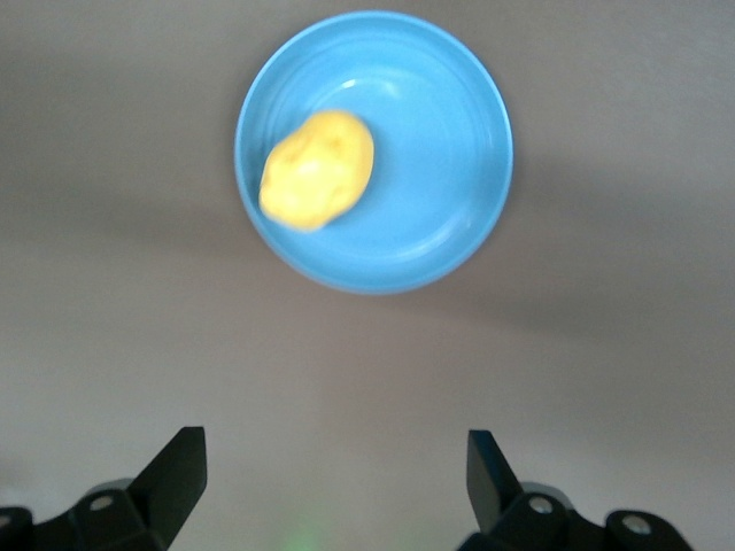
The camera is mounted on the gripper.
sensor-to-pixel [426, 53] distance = 0.295 m.
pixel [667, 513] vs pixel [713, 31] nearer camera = Pixel [713, 31].
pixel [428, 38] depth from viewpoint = 0.287 m.
